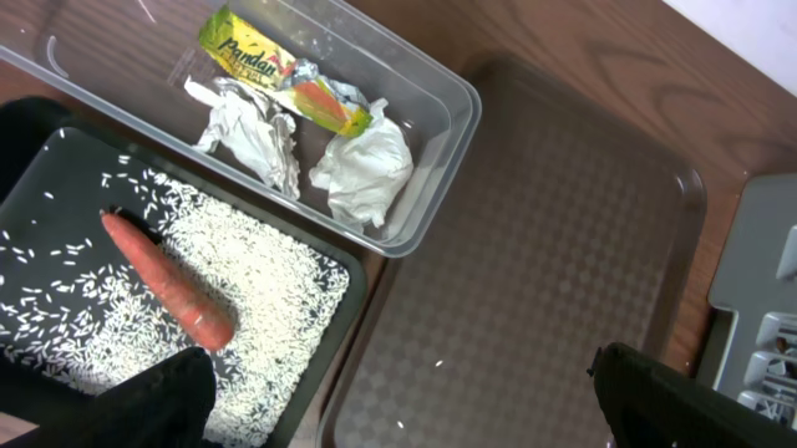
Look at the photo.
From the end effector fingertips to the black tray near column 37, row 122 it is 13.0 inches.
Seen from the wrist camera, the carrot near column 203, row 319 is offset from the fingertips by 5.7 inches left.
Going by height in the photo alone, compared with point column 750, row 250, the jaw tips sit lower.
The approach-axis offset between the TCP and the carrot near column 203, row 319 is 6.4 inches.
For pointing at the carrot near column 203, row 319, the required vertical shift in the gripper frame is down.
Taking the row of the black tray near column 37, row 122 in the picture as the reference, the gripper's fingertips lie below it.
